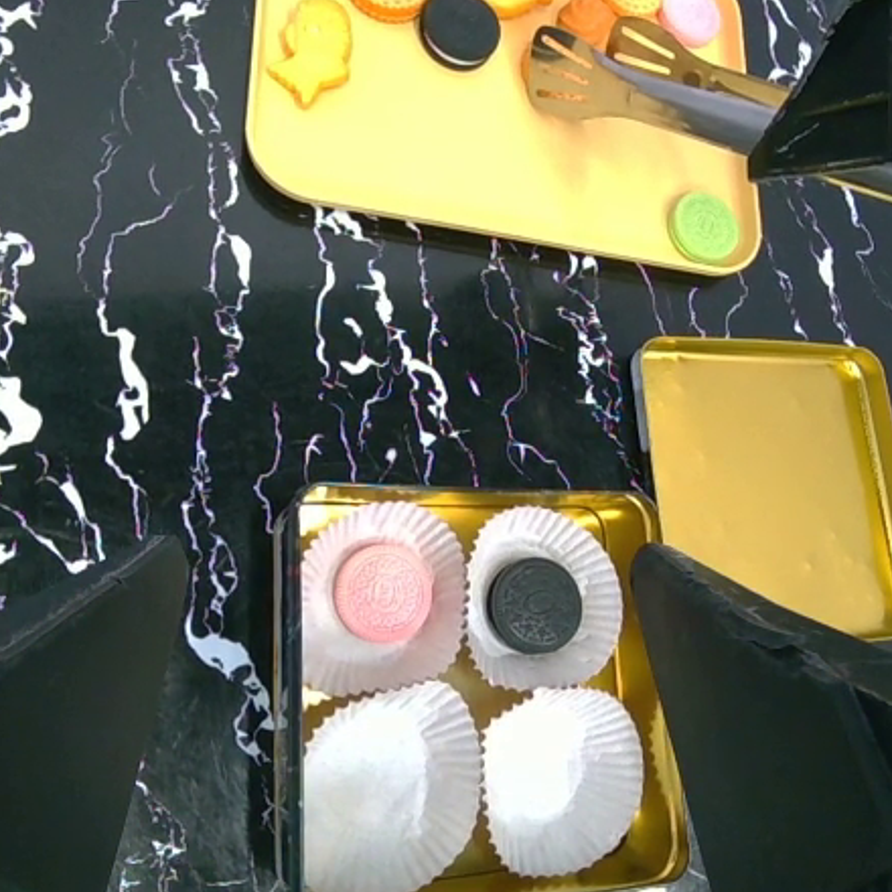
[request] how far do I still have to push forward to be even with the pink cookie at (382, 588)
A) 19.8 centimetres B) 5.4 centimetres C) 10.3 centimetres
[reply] C
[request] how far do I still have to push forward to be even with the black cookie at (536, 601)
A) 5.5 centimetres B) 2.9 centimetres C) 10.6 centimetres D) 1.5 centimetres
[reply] C
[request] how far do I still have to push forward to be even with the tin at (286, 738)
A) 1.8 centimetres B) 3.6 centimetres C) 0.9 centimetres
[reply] B
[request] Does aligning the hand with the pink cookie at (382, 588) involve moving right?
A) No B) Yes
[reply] A
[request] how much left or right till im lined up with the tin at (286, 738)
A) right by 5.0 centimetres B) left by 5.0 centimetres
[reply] B
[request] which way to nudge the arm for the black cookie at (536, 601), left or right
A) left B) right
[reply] B
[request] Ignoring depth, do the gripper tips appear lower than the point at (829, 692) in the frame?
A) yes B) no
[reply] B
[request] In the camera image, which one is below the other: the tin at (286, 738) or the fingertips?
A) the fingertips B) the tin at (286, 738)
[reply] B
